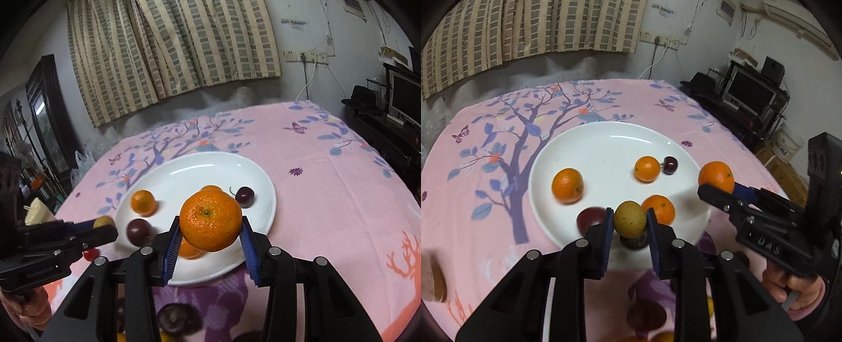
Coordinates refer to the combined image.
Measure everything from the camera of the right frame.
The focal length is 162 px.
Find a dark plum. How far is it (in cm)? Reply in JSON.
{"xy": [589, 220], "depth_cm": 15.3}
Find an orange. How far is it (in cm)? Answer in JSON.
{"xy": [659, 209], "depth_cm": 18.0}
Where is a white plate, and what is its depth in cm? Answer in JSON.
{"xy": [605, 137], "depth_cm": 29.2}
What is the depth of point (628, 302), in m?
0.135
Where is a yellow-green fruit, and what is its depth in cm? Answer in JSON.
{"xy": [628, 219], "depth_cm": 10.7}
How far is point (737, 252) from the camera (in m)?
0.185
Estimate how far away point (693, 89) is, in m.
1.031
